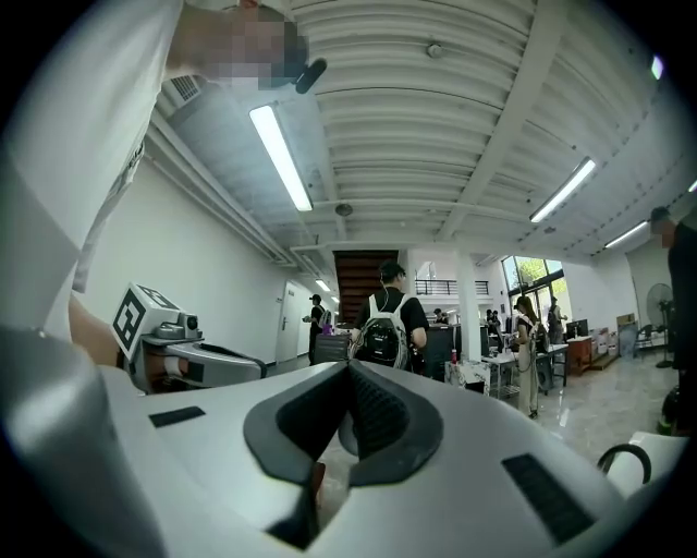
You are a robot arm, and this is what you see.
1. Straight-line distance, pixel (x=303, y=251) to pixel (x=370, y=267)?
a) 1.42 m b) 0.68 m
a
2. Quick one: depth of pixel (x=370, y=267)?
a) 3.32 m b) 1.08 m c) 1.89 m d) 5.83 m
a
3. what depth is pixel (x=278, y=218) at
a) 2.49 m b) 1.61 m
a
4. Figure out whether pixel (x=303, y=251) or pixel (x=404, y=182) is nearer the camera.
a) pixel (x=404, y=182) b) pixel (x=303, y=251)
a
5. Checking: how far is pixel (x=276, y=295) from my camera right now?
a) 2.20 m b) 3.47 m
b
